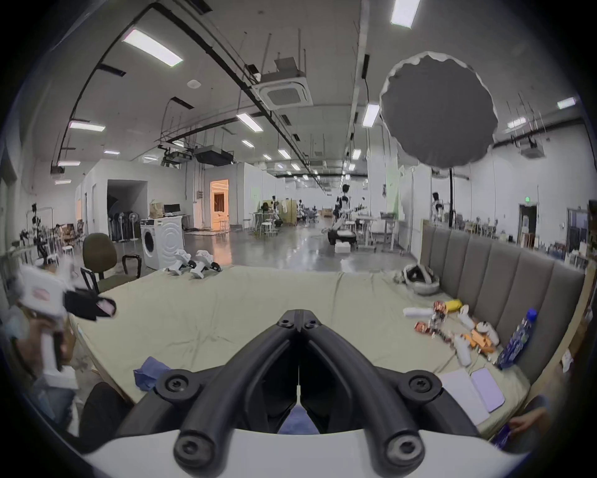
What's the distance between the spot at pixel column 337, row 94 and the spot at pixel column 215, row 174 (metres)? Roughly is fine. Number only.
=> 6.2
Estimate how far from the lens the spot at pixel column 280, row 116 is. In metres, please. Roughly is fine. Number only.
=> 6.6
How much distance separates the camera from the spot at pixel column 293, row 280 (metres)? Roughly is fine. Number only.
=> 1.1
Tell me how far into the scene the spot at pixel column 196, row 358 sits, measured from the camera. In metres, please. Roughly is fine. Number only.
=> 0.4
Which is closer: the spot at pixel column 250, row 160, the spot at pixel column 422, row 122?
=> spot at pixel column 422, row 122
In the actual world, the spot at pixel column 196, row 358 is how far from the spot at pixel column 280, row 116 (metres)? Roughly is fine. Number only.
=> 8.5
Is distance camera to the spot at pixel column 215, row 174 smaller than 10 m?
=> Yes.
